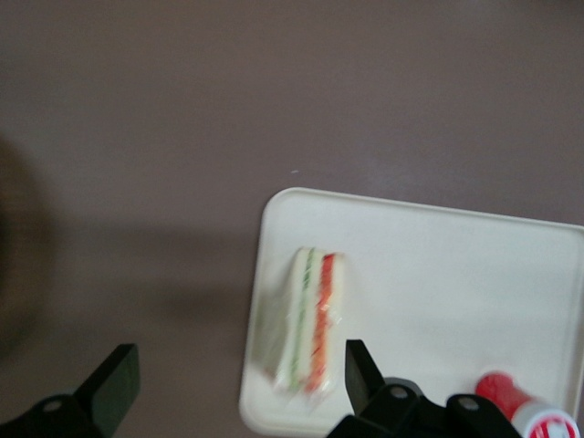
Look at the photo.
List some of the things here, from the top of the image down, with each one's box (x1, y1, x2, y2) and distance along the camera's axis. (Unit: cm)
- round brown object: [0, 138, 53, 359]; 37.0 cm
- white tray: [240, 188, 584, 436]; 39.3 cm
- wrapped sandwich: [265, 248, 344, 396]; 30.8 cm
- red bottle: [475, 372, 580, 438]; 32.0 cm

